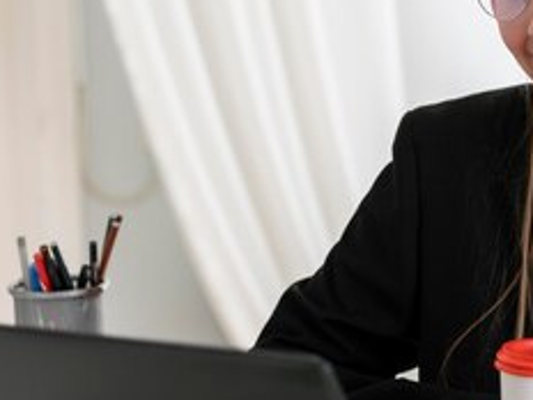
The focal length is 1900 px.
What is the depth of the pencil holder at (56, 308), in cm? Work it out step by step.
Edges: (12, 305), (103, 308)
Real size across the view: about 8.4 cm
Size in the image = sqrt((103 - 12)^2 + (308 - 305)^2) = 91 px
Distance from the camera = focal length * real size / size in the image = 1900 * 8.4 / 91 = 175.4 cm
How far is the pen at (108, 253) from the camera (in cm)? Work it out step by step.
Edges: (116, 214), (98, 285)
Real size across the view: about 7.4 cm
Size in the image = sqrt((116 - 98)^2 + (285 - 214)^2) = 73 px
Distance from the camera = focal length * real size / size in the image = 1900 * 7.4 / 73 = 192.6 cm
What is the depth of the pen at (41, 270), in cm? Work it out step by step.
Edges: (37, 249), (48, 292)
Real size across the view: about 4.2 cm
Size in the image = sqrt((48 - 37)^2 + (292 - 249)^2) = 44 px
Distance from the camera = focal length * real size / size in the image = 1900 * 4.2 / 44 = 181.4 cm
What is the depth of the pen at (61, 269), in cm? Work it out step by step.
Edges: (56, 242), (66, 290)
Real size across the view: about 4.6 cm
Size in the image = sqrt((66 - 56)^2 + (290 - 242)^2) = 49 px
Distance from the camera = focal length * real size / size in the image = 1900 * 4.6 / 49 = 178.4 cm
